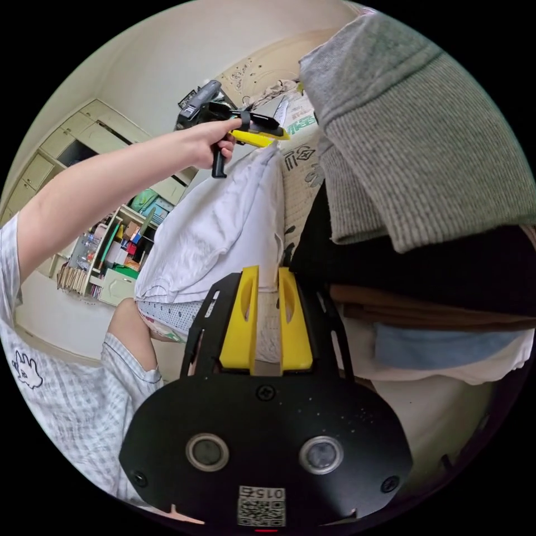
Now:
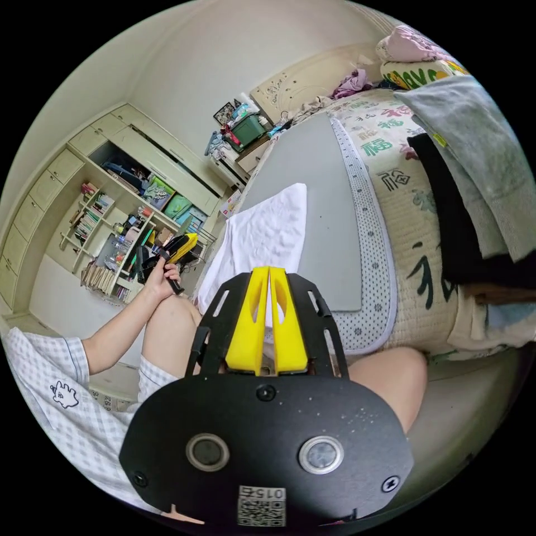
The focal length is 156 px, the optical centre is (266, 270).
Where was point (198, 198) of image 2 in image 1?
[164, 188]
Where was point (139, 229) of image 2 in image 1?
[106, 225]
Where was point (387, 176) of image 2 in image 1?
[291, 154]
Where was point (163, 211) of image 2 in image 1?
[129, 205]
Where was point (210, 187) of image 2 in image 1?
[176, 176]
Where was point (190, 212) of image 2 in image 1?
[155, 203]
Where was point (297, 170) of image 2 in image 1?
hidden
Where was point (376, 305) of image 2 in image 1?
hidden
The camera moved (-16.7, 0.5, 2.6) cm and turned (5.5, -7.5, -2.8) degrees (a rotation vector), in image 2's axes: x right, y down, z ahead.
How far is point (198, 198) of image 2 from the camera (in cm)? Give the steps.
In image 1: (164, 188)
Lens distortion: too large to triangulate
Depth by eye ≈ 217.1 cm
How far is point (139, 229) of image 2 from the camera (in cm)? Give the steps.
In image 1: (106, 225)
Lens distortion: too large to triangulate
Depth by eye ≈ 158.3 cm
